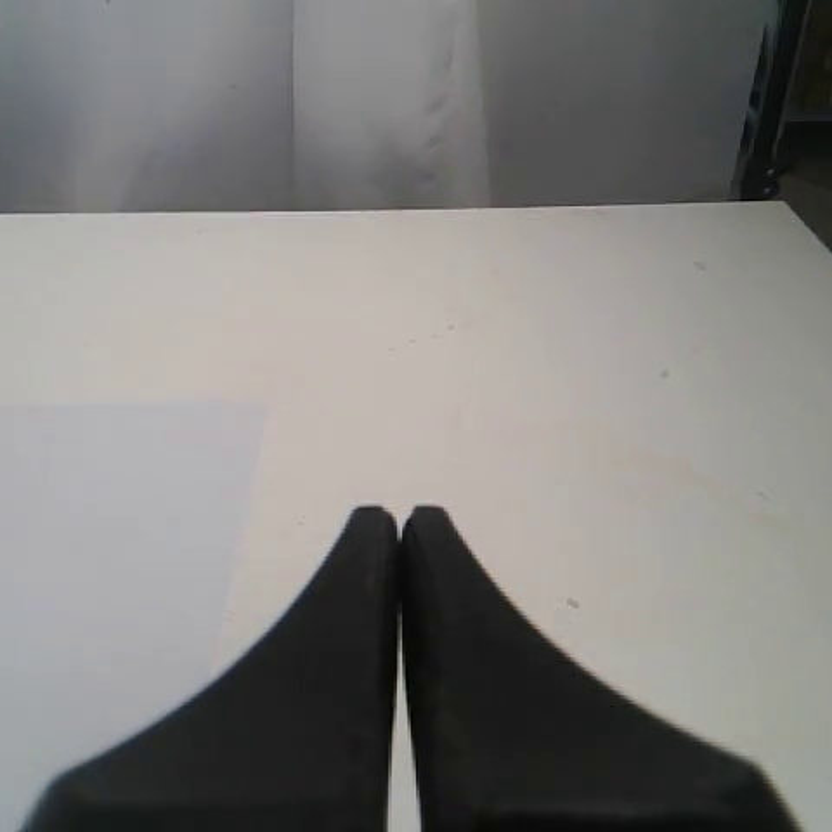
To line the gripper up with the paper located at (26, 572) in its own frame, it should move 150 mm to the left and 129 mm down.
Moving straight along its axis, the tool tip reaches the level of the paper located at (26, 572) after 211 mm.
